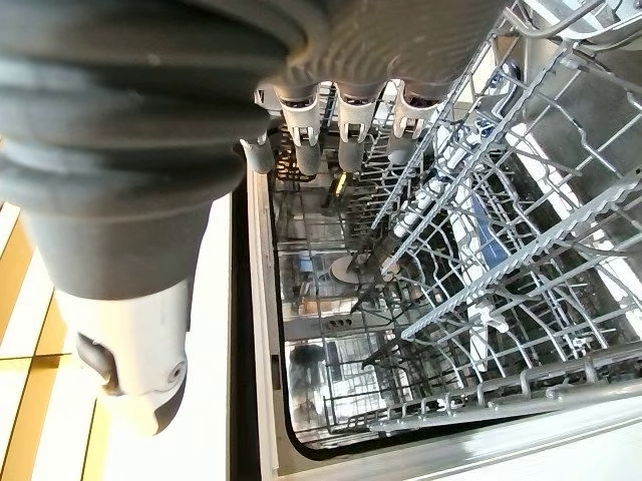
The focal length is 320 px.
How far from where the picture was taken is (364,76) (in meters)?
0.079

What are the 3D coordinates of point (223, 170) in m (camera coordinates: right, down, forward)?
(-0.016, -0.016, 0.061)

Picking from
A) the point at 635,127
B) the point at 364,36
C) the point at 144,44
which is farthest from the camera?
the point at 635,127

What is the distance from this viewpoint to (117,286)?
61mm

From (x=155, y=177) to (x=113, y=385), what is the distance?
2.01 inches

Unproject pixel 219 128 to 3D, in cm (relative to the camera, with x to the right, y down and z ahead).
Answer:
(-1.5, -2.3, 5.6)

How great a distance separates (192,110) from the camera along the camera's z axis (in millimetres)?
52

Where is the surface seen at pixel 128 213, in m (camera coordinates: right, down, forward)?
(-0.029, -0.007, 0.051)

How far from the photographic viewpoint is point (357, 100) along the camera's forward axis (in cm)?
13.3

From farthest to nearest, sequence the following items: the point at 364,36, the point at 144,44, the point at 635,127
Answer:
1. the point at 635,127
2. the point at 364,36
3. the point at 144,44

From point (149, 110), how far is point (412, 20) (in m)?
0.055

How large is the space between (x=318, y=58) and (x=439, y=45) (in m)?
0.028

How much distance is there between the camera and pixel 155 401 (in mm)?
81

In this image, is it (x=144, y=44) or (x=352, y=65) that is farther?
(x=352, y=65)

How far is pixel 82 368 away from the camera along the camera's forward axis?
0.226 ft

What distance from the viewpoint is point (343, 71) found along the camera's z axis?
0.247 feet

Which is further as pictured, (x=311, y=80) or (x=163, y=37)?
(x=311, y=80)

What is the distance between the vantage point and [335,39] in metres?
0.065

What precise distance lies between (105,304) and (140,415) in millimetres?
37

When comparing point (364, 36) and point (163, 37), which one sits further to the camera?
point (364, 36)

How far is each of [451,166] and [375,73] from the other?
16.24 inches

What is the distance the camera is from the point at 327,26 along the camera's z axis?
0.061 m

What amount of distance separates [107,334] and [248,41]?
0.062 metres
